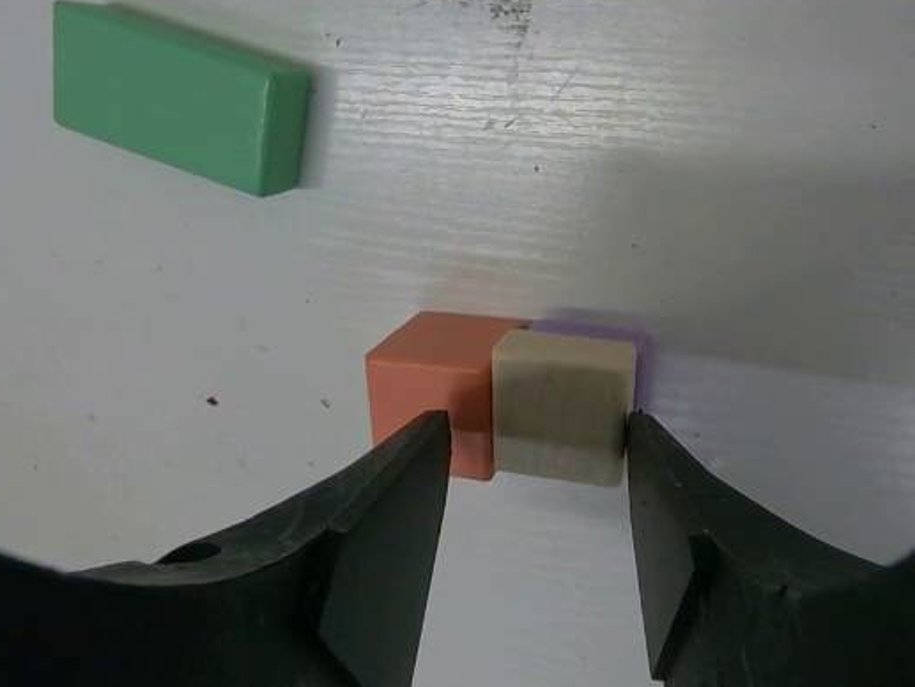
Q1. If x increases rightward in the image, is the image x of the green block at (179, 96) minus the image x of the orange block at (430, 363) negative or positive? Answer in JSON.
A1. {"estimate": "negative"}

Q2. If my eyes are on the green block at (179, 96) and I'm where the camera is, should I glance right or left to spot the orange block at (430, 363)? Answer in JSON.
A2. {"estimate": "right"}

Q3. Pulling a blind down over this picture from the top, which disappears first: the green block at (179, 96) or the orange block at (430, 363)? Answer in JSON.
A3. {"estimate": "the green block"}

